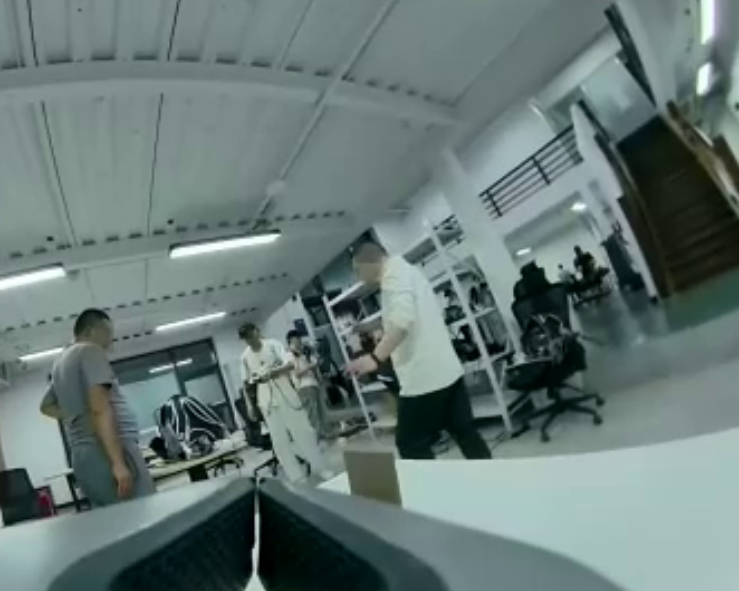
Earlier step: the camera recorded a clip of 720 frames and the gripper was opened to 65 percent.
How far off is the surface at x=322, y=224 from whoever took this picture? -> 4.30 m.
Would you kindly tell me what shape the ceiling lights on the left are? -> The ceiling lights are long, narrow and straight bars.
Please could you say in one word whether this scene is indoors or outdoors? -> Indoors
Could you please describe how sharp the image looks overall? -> Soft and slightly blurry
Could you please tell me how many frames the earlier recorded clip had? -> 720 frames
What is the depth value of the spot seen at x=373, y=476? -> 0.32 m.
